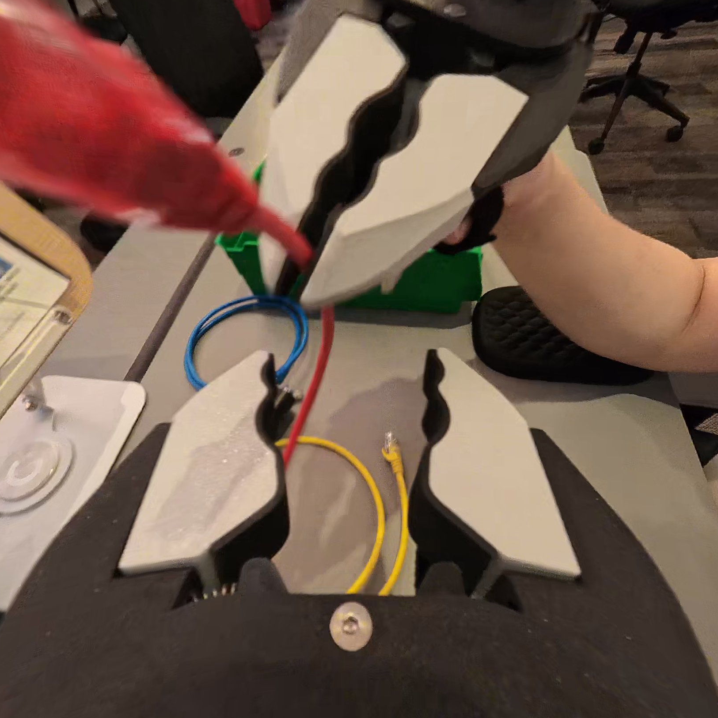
point (697, 144)–point (455, 182) distance (millimetres) = 2623
farther object (point (697, 144) | point (653, 655)) = point (697, 144)
measured depth of point (427, 240) (millimetres) = 101
point (327, 317)-point (277, 15) closer to camera = point (327, 317)
point (455, 182) z distance from camera (millimetres) = 99
